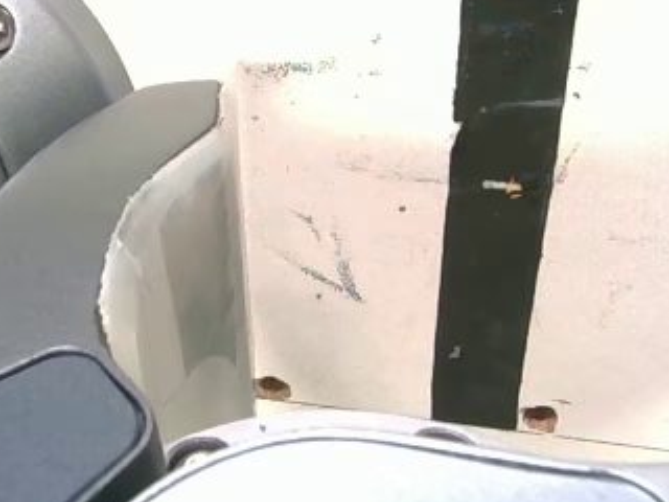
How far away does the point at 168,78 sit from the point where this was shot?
6.4 inches
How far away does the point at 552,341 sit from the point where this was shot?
7.6 inches
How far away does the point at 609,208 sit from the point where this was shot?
6.7 inches
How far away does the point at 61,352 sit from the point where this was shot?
2.9 inches
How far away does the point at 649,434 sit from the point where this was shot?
8.1 inches
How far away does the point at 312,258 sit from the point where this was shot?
7.3 inches
